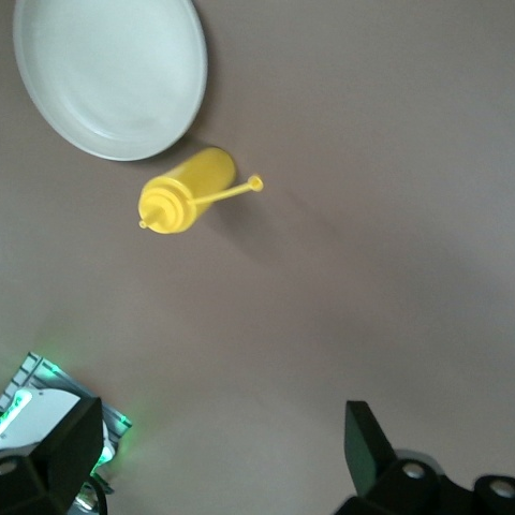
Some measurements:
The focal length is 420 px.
- In the wrist view, how should the gripper be shifted to sit in line with the cream-white plate seen at [113, 70] in mm?
- Left by 134 mm, then up by 224 mm
- How far should the fingers shift up or down, in the wrist frame, to be in line with the yellow bottle seen at [174, 199] in mm?
- Up by 88 mm
- Along the approach axis only, how far from the fingertips to the yellow bottle seen at [174, 199] in mm?
- Around 169 mm
- How far should you strafe to line up with the yellow bottle seen at [174, 199] in mm?
- Left by 50 mm
- Along the direction of approach, how far does the cream-white plate seen at [113, 70] lie ahead of the tips in mm?
- Around 294 mm
